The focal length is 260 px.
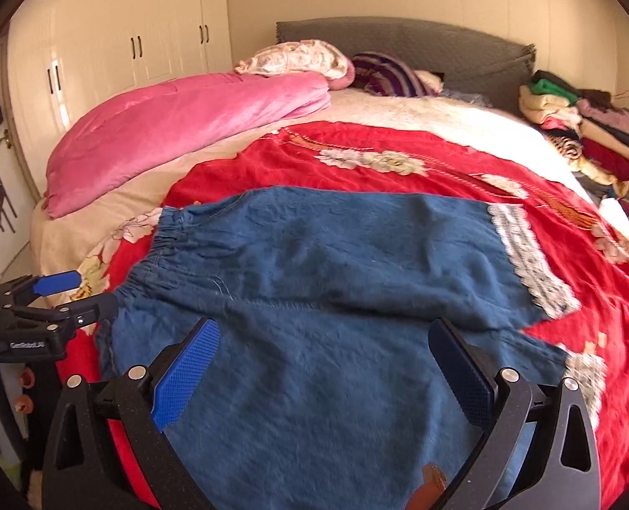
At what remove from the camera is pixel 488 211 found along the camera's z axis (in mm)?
309

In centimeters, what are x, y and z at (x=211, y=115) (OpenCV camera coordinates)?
(-29.0, -38.8, 60.3)

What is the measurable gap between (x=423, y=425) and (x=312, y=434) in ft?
0.247

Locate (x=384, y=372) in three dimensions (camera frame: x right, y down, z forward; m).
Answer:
(0.050, 0.085, 0.167)

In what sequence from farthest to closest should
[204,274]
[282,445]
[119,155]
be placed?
[119,155] > [204,274] > [282,445]

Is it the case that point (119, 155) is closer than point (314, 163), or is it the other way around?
point (314, 163)

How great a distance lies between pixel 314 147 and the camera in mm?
505

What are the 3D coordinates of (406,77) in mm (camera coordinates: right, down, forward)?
(519, -1017, 1149)

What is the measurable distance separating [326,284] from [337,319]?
1.37 inches

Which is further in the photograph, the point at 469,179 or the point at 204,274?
the point at 469,179

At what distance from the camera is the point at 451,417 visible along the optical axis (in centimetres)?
13.6

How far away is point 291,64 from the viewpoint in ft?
3.090

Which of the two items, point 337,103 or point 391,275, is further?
point 337,103

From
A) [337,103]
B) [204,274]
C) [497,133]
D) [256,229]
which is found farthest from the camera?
[337,103]

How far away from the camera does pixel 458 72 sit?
1.277m

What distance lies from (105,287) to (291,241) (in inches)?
9.64

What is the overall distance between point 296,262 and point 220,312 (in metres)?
0.088

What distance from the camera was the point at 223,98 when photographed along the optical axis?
0.626m

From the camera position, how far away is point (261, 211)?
286 mm

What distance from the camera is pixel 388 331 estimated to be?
190 mm

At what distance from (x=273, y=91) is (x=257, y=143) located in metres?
0.333

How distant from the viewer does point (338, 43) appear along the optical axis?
5.054ft

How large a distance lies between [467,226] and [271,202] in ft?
0.791
